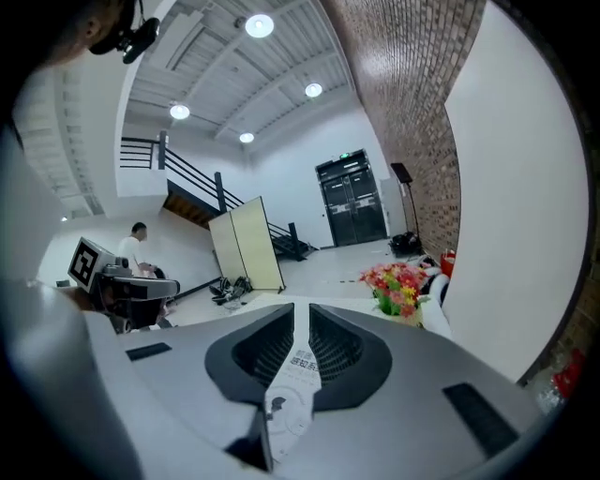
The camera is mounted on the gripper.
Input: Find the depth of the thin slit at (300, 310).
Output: Roughly 0.52 metres from the viewpoint.
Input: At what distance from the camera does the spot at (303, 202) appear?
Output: That's 5.58 metres.
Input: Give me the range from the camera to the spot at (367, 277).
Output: 0.33 metres.
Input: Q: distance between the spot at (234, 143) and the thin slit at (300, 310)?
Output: 7.59 metres
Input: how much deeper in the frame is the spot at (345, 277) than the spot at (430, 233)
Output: That's about 0.74 metres.
